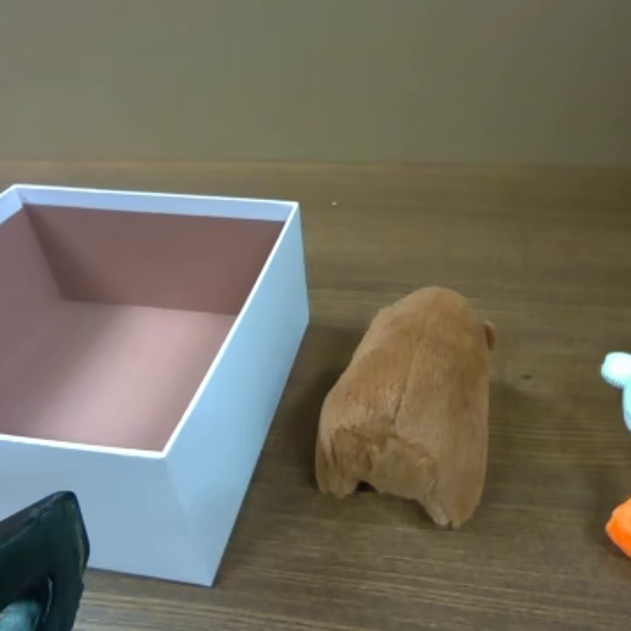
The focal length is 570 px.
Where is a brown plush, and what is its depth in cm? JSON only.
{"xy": [409, 407], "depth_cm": 24.2}
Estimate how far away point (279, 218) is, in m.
0.351
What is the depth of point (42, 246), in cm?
38.8
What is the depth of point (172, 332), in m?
0.391
